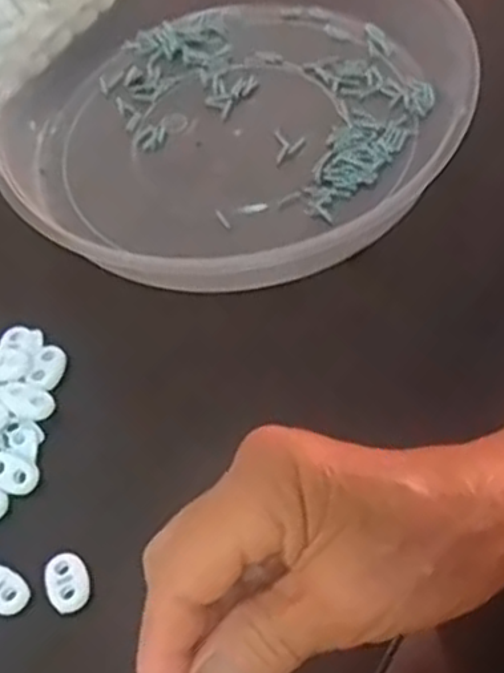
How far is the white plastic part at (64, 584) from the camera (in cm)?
31.6
